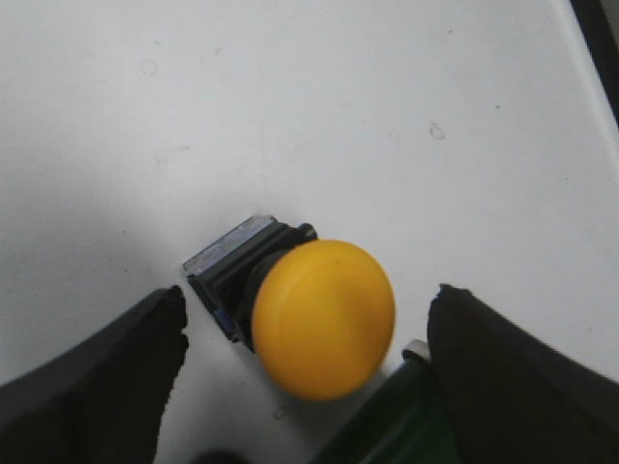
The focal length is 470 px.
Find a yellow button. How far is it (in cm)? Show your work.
Location: (323, 309)
Opposite edges: (323, 241), (323, 399)
Size in the image = 399 - 241 = 158 px
True size ≈ 3.8 cm
Depth = focal length · true size / size in the image = 470 · 3.8 / 158 = 11.3 cm
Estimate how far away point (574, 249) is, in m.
0.267
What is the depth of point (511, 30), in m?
0.240
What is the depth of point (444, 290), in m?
0.117
